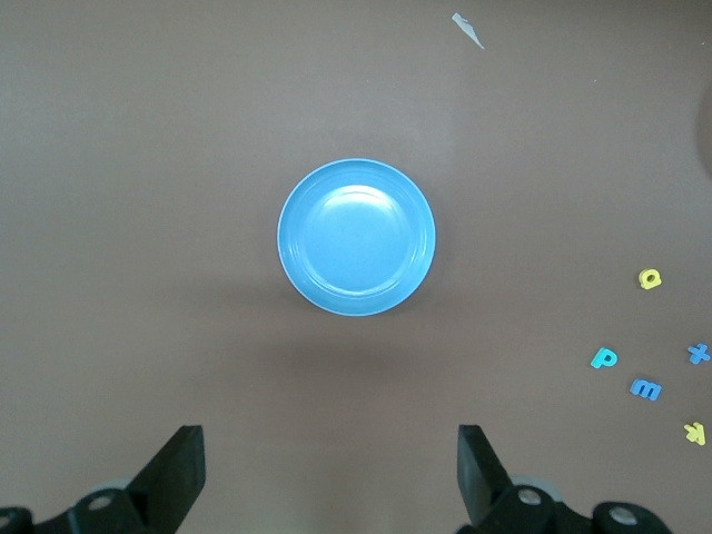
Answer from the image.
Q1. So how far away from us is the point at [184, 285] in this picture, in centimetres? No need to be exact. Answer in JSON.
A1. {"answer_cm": 57}

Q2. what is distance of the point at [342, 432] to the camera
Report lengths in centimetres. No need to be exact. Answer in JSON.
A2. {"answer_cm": 61}

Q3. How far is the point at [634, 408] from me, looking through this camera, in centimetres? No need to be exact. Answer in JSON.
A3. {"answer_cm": 61}

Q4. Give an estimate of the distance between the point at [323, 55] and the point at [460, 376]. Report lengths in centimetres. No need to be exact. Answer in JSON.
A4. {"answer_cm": 46}

